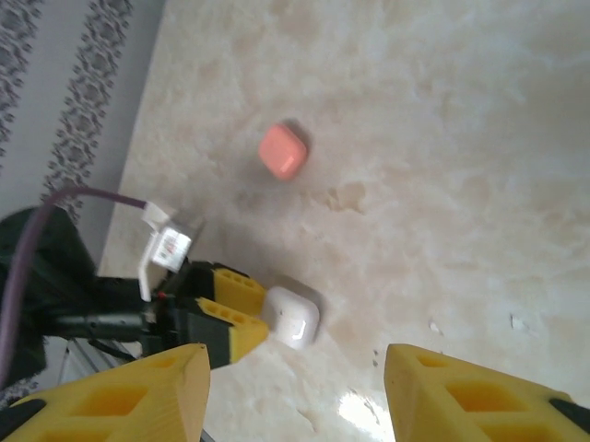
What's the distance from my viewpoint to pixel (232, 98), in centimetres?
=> 46.8 cm
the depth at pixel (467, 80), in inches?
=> 10.4 in
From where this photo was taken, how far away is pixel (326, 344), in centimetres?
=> 30.8 cm
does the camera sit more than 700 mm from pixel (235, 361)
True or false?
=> false
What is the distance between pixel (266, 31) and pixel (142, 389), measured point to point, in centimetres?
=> 46.0 cm
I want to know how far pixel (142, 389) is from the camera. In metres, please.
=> 0.069 m
